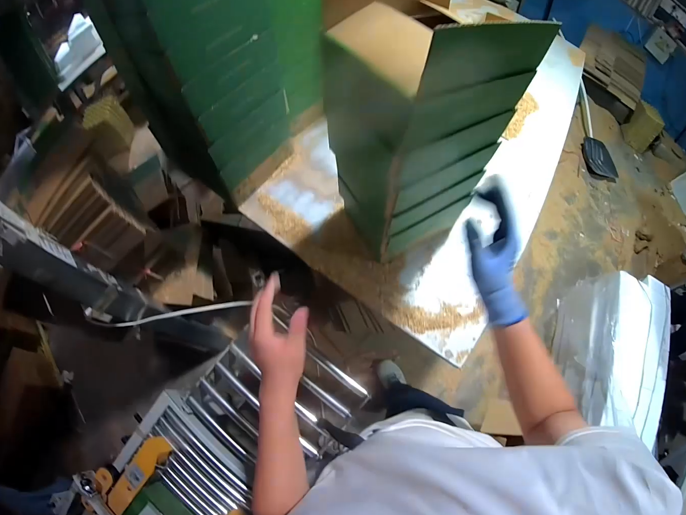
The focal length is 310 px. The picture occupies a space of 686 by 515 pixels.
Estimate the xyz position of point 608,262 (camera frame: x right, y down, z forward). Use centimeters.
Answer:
(189.7, 2.5, 162.0)

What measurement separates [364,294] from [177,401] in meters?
0.630

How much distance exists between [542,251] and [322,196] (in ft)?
4.958

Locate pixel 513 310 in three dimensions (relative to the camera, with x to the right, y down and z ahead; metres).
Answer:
(0.229, 0.071, 0.371)

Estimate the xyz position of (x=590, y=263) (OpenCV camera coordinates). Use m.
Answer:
(1.696, 0.037, 1.635)

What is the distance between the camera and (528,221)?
2.782 ft

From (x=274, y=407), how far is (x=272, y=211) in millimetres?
593

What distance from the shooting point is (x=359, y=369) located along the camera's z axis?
4.563ft

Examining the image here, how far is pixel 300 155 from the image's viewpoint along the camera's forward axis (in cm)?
94.9

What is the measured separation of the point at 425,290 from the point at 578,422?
522 mm

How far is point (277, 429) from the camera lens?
1.246ft

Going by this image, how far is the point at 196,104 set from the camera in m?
0.514

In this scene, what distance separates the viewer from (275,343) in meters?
0.386

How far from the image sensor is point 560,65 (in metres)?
1.366

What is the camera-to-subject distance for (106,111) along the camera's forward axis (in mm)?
1653

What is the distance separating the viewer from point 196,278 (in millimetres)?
1001
